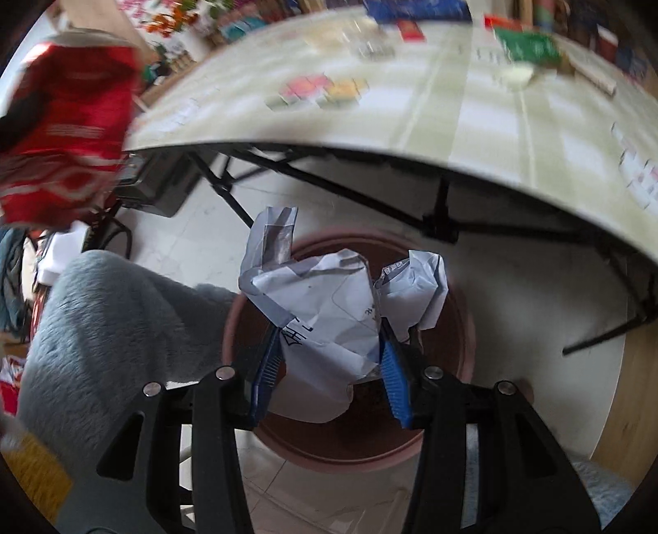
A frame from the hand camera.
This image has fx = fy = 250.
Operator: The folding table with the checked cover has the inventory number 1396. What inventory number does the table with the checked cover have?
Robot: Number 1396
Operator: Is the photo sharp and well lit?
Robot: It is reasonably bright but a little soft, with wide-angle distortion.
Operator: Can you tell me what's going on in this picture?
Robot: A black gripper with blue pads holds crumpled white paper over a round reddish-brown bin, beside a table with a checked cover and someone in fuzzy grey-blue clothing.
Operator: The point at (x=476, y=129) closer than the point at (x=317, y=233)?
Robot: Yep
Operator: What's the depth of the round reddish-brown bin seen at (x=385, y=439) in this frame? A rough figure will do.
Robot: Approximately 210 mm
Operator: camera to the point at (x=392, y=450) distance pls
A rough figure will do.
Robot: Approximately 179 mm
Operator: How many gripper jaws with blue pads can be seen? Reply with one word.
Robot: Two
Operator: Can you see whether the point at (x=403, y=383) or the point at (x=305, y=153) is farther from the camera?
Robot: The point at (x=305, y=153)
